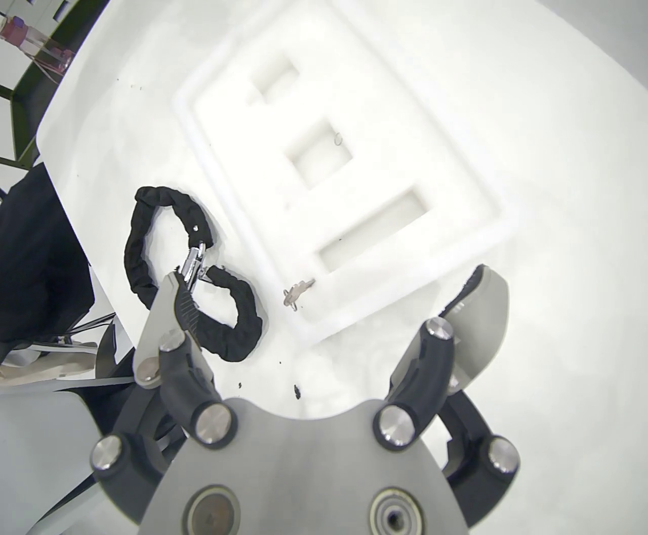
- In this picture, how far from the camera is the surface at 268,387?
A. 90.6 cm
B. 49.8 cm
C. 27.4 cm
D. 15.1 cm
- C. 27.4 cm
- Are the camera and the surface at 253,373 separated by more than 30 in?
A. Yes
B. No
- B. No
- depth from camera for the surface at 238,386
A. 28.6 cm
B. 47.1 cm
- A. 28.6 cm
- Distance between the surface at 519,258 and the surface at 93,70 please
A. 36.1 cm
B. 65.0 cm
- B. 65.0 cm
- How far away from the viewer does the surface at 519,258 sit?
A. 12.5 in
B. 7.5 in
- B. 7.5 in
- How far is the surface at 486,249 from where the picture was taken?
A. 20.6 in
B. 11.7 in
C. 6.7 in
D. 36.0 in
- C. 6.7 in
